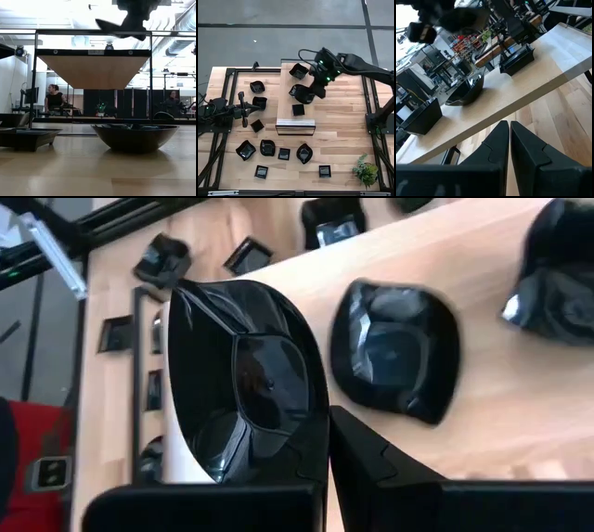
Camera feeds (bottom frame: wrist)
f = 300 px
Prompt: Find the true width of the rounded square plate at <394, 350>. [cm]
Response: 8.3 centimeters.

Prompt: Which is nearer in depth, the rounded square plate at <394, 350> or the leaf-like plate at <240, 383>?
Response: The leaf-like plate.

